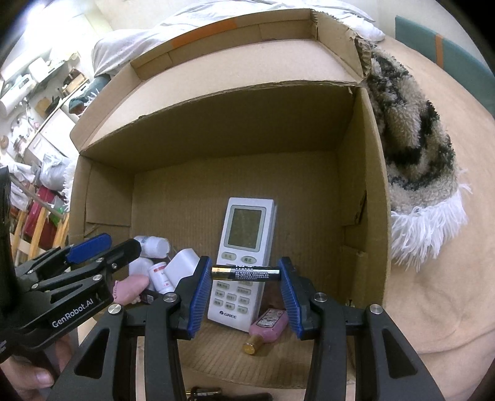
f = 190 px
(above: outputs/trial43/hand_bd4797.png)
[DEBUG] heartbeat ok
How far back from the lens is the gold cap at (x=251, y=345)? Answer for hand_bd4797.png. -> approximately 11.3 centimetres
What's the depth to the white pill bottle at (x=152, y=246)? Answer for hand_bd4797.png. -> approximately 19.7 centimetres
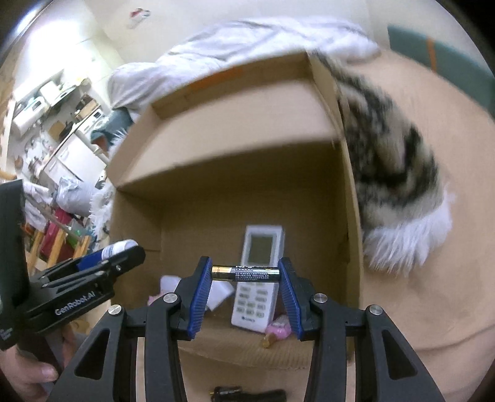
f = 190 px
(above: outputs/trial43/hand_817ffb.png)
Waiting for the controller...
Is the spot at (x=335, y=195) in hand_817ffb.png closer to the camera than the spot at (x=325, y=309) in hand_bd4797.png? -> no
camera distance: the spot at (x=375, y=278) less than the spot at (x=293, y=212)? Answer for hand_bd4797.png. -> yes
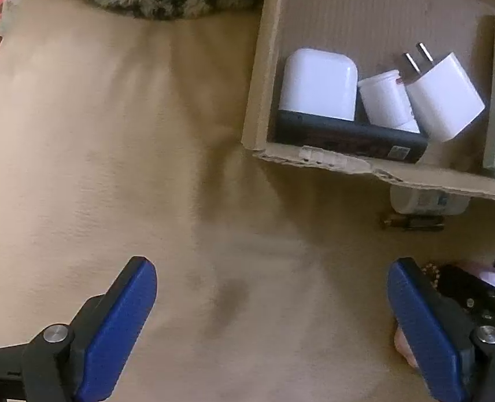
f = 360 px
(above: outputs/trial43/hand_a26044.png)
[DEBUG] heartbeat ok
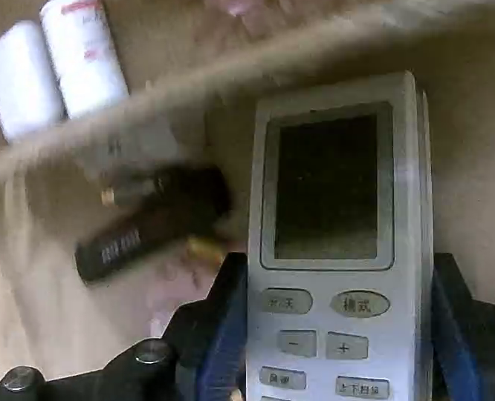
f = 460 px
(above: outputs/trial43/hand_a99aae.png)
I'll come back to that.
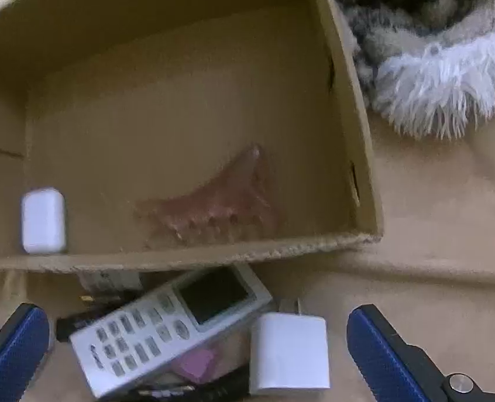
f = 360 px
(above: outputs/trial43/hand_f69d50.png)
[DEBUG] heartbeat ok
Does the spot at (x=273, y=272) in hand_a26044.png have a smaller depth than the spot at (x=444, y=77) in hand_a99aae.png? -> no
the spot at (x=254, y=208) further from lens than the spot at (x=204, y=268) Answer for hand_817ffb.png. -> yes
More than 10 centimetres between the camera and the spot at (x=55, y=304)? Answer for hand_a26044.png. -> yes
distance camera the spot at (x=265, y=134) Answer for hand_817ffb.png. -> approximately 15.5 centimetres
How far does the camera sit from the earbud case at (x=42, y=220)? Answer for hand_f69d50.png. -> approximately 25.3 centimetres
